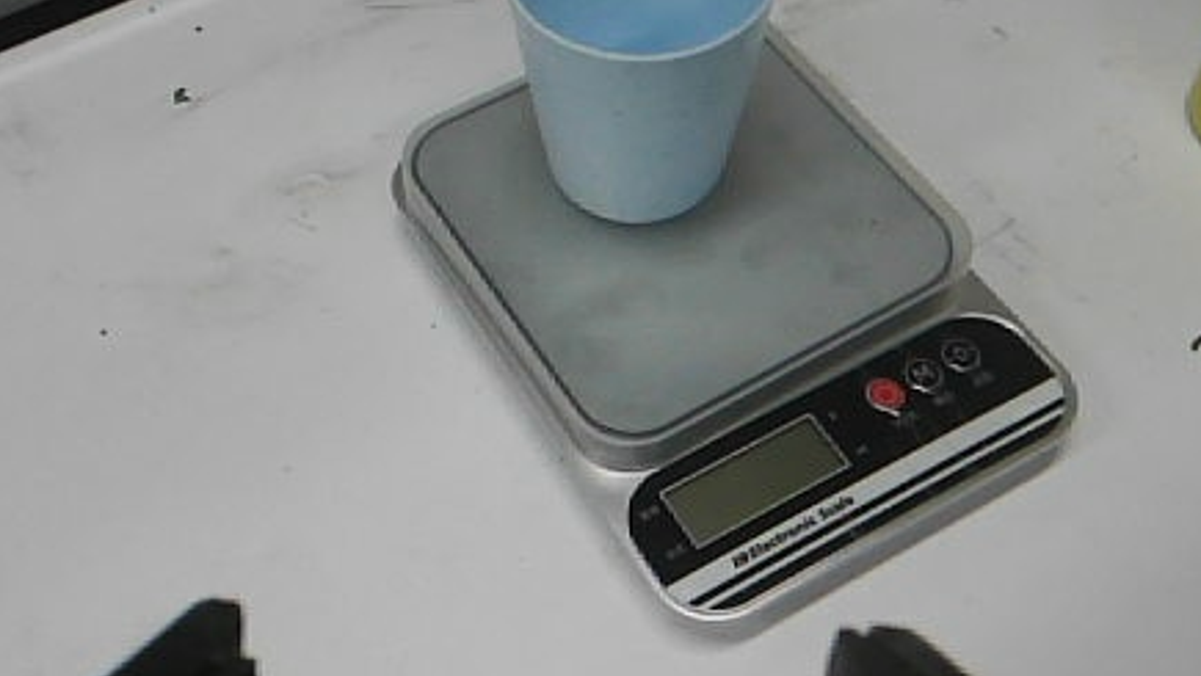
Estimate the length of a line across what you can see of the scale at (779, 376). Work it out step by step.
True size ~ 14.3 cm
Edge pixels: (546, 415), (914, 177)
Size in the image = sqrt((914 - 546)**2 + (415 - 177)**2) = 438 px
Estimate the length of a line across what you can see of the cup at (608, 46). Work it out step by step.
True size ~ 6.5 cm
Edge pixels: (520, 46), (760, 46)
Size in the image = 760 - 520 = 240 px
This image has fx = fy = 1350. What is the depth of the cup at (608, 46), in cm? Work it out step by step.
Distance = focal length * true size / size in the image = 1350 * 6.5 / 240 = 36.6 cm
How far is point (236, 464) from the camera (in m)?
0.428
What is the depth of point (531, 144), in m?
0.443
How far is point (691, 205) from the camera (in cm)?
42.6
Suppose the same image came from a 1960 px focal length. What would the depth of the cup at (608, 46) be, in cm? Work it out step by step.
Distance = focal length * true size / size in the image = 1960 * 6.5 / 240 = 53.1 cm
